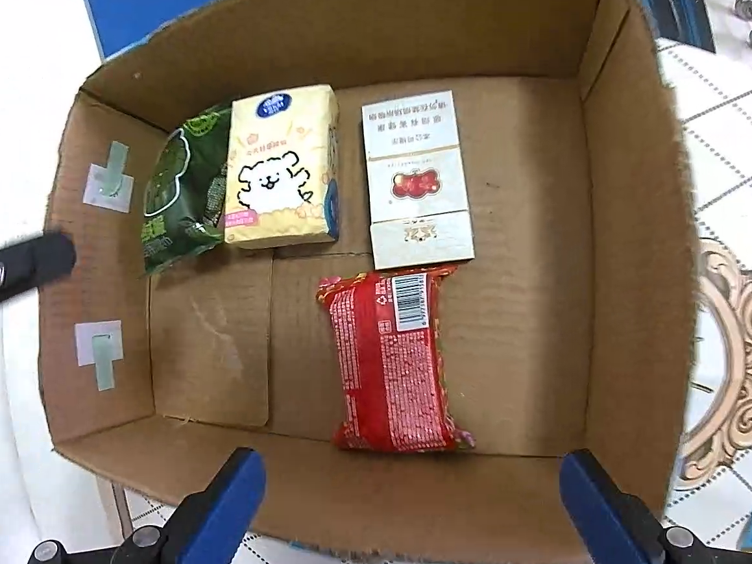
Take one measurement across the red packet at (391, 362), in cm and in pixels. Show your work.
Real size: about 9.4 cm
Edge pixels: (386, 276), (398, 452)
Size in the image = sqrt((398 - 386)^2 + (452 - 276)^2) = 176 px
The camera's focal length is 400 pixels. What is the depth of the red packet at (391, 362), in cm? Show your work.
Distance = focal length * real size / size in the image = 400 * 9.4 / 176 = 21.4 cm
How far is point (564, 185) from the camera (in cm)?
20.7
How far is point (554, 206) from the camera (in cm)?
21.0
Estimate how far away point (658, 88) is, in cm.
10.5
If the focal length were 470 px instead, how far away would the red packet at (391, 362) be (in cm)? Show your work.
Distance = focal length * real size / size in the image = 470 * 9.4 / 176 = 25.1 cm
